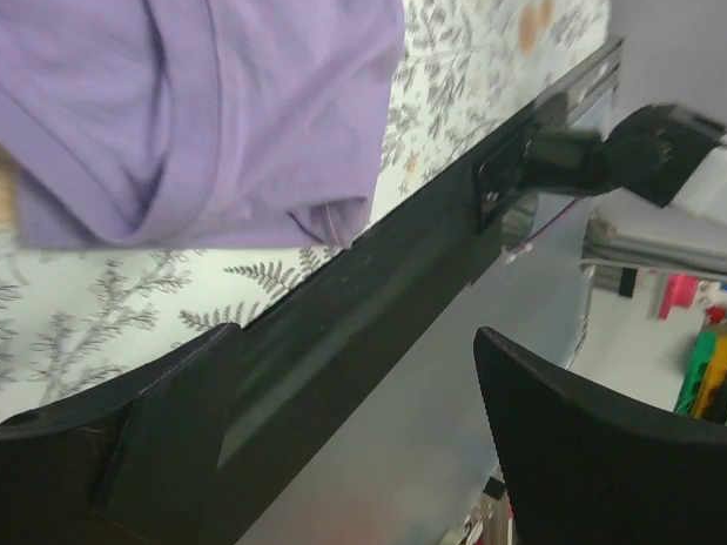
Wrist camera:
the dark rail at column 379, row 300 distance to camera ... 32.5cm.
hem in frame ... 1.
